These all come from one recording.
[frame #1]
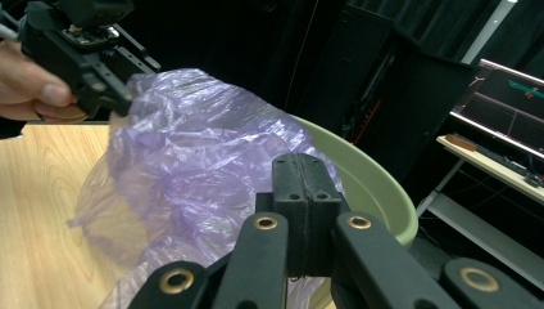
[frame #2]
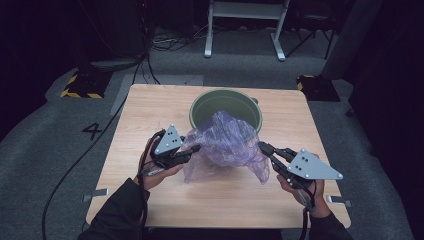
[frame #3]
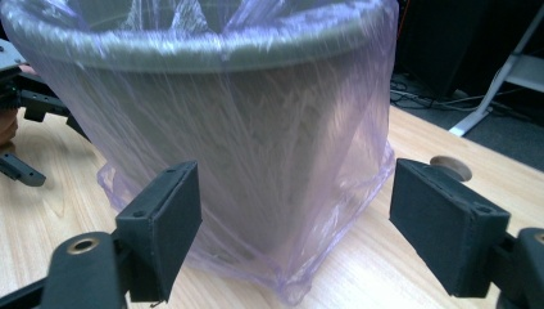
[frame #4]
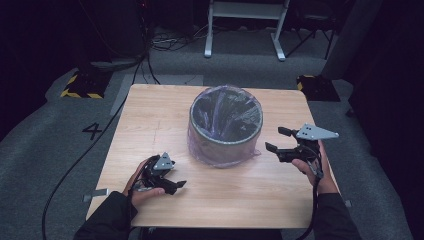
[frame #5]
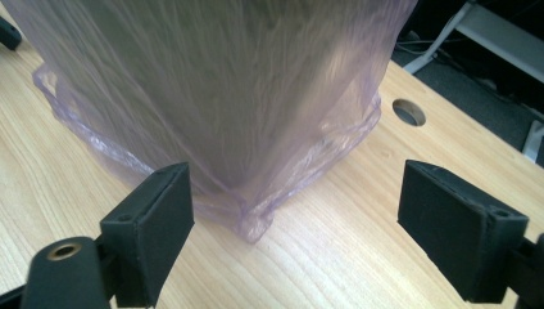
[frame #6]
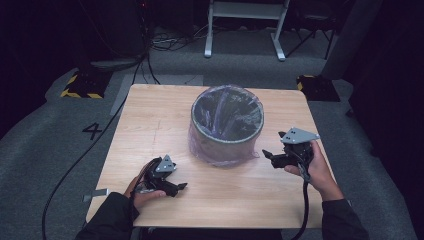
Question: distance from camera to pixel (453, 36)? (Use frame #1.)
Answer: Approximately 1.82 m.

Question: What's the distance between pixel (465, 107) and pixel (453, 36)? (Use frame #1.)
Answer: Approximately 0.51 m.

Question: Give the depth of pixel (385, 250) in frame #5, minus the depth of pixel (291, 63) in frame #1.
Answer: -1.41 m.

